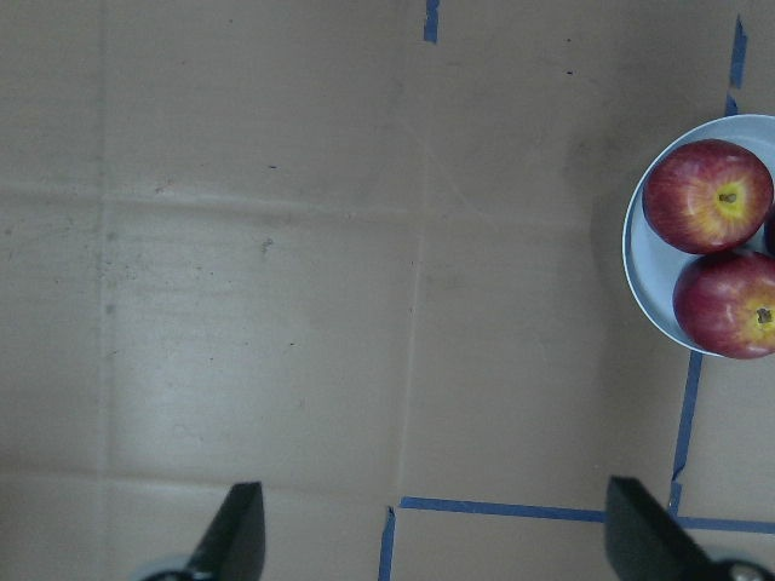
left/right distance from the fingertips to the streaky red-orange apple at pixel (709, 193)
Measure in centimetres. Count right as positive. 19.5
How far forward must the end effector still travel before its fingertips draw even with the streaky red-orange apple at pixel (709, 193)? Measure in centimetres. 22.0
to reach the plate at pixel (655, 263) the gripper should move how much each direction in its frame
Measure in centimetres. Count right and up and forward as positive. (19.1, 5.1, 28.3)
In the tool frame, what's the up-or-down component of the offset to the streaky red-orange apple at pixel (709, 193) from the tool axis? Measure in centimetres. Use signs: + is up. 10.1
